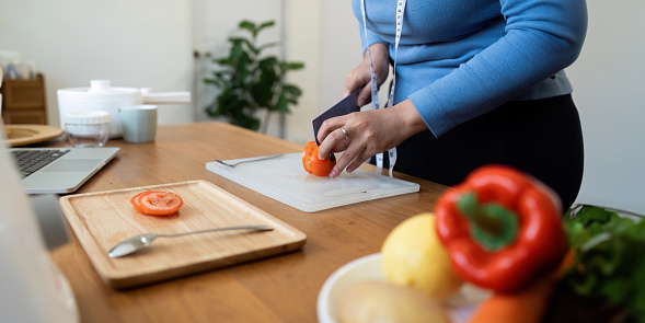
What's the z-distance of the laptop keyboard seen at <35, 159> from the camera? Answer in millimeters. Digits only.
1076
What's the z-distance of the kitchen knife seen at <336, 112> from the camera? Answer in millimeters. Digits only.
1114
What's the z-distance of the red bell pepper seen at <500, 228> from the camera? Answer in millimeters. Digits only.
489
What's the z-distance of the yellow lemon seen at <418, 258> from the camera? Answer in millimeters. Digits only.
541
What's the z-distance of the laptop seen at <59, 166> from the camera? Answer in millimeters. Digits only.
1031
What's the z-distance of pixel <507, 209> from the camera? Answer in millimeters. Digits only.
481
